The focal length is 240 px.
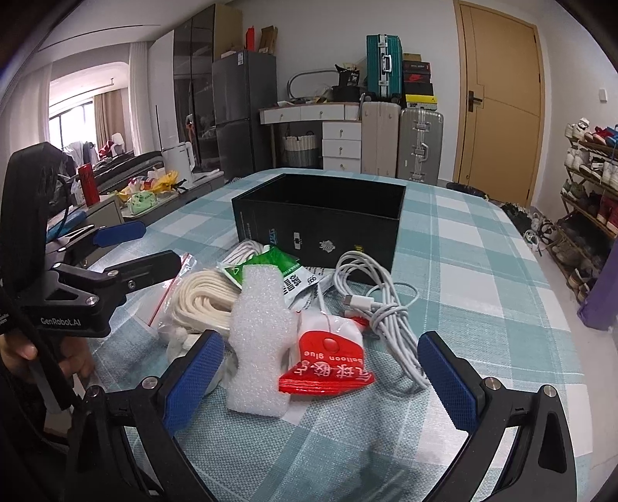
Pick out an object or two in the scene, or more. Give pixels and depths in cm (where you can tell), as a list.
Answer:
- green packet (280, 258): 21.6 cm
- open black box (321, 216): 21.4 cm
- white USB cable (375, 301)
- red balloon-glue packet (328, 367): 12.8 cm

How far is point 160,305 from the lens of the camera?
6.29 inches

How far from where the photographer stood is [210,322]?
6.04 inches

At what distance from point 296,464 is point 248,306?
4.02 inches

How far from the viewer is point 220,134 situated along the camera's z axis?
7.031 feet

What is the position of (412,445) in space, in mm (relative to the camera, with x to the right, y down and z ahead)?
(57, 110, 108)

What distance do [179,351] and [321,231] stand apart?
16.0 centimetres

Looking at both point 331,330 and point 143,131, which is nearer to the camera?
point 331,330

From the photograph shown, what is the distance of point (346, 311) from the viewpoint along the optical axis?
0.626ft

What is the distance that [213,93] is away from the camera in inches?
73.67

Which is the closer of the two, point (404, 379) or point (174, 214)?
point (404, 379)

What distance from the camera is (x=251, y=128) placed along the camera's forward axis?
78.03 inches

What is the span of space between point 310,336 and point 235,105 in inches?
102.18

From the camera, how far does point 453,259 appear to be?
0.900 feet

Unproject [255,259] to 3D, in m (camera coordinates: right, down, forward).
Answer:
(-0.057, -0.007, 0.203)

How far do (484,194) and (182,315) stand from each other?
4.578 feet

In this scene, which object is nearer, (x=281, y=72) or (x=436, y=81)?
(x=436, y=81)

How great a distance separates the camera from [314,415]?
0.428 feet
